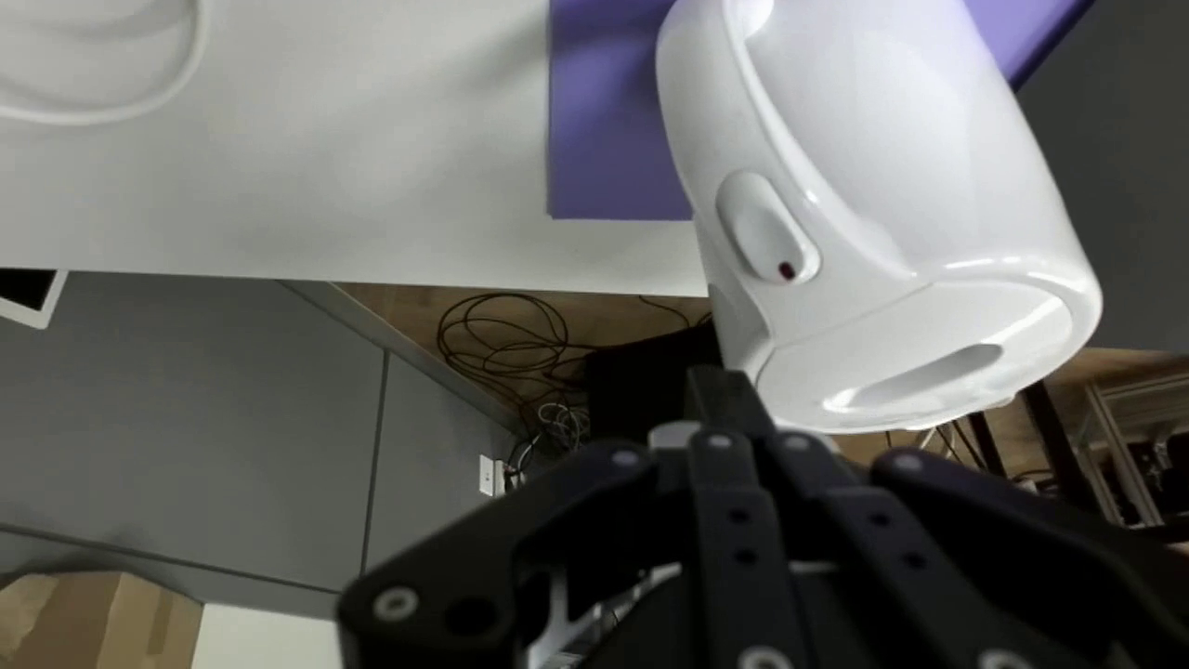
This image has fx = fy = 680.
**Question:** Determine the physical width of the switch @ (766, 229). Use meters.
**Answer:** 0.017 m

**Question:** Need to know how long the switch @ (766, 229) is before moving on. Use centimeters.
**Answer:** 3.6 cm

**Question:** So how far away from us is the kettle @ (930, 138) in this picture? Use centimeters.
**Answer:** 21.0 cm

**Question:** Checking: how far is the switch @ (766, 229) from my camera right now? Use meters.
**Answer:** 0.189 m

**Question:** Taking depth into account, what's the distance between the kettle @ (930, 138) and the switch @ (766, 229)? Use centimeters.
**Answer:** 6.7 cm

